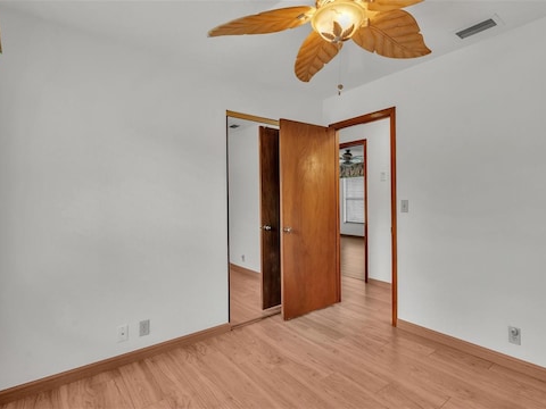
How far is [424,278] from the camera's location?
2.68m

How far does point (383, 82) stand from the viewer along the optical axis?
117 inches

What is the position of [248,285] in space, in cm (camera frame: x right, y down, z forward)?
(-32, 111, 438)

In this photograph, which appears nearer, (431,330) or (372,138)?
(431,330)

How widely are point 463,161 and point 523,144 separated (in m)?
0.41

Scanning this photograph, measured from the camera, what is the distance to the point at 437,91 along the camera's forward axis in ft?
8.43

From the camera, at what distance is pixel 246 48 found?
2444 millimetres

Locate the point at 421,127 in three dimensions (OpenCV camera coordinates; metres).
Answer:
(1.31, -0.68, 2.69)

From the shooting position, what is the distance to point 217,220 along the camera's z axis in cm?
292

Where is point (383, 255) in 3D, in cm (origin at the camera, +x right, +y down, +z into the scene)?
(152, 69, 421)

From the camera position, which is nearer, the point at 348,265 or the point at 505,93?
the point at 505,93

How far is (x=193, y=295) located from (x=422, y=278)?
1997 millimetres

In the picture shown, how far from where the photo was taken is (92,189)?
233cm

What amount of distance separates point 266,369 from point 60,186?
188 cm

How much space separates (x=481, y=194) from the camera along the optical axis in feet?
7.54

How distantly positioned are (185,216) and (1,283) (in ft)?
3.92

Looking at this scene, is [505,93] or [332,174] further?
[332,174]

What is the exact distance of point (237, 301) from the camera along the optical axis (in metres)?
3.75

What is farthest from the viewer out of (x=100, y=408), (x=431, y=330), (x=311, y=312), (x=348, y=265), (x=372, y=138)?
(x=348, y=265)

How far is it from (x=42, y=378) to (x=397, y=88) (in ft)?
11.5

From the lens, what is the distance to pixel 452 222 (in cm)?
248

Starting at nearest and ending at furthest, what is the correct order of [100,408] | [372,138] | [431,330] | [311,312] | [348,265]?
[100,408] < [431,330] < [311,312] < [372,138] < [348,265]

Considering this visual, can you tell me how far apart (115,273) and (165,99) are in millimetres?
1397
